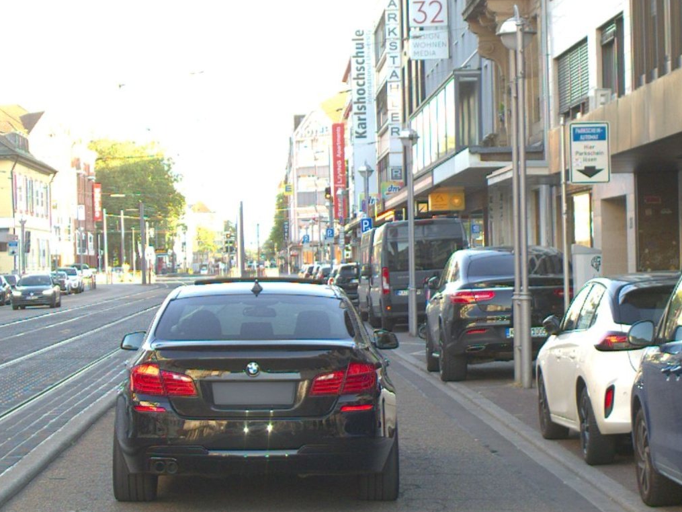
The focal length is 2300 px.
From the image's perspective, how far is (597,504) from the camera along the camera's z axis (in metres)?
15.3

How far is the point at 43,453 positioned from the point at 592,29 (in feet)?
104

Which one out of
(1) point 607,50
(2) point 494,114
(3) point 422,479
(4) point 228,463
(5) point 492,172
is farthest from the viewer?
(2) point 494,114

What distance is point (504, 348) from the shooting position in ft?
95.6

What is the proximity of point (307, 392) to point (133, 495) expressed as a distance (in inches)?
59.8

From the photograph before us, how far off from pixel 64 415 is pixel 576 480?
747 cm

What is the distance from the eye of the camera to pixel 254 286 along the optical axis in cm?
1556

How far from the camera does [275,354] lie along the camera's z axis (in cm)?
1402

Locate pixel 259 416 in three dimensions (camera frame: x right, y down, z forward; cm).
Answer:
(-49, 96, 1395)

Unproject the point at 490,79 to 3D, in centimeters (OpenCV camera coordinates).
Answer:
(435, -511, 6728)

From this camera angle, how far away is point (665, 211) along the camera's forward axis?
40.5 meters

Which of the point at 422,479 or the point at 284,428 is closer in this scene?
the point at 284,428

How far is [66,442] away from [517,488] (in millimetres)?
4508

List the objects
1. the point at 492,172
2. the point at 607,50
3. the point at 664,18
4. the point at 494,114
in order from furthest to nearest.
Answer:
the point at 494,114 → the point at 492,172 → the point at 607,50 → the point at 664,18

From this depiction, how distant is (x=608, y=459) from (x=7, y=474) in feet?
15.0

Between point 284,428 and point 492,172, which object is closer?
point 284,428

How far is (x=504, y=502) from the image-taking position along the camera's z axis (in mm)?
15227

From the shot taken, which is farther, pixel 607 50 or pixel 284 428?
pixel 607 50

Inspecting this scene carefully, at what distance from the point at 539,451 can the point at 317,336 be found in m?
5.54

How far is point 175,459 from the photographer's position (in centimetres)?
1391

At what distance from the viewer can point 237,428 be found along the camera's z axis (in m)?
13.9

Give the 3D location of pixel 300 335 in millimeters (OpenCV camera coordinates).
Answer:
(-244, 479, 13986)

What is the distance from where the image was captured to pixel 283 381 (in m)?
14.0
